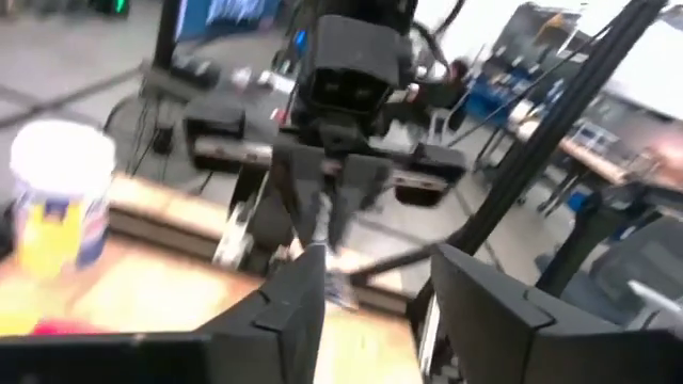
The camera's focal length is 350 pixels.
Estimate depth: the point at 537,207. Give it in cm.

It's roughly 440.0 centimetres from the lens.

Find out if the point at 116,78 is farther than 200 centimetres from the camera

Yep.

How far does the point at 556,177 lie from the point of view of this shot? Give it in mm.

3975 millimetres or so.

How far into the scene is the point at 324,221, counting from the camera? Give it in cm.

Somewhere near 20.0 centimetres.

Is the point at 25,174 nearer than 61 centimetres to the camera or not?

Yep.

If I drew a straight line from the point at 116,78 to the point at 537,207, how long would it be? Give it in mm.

roughly 4804 millimetres

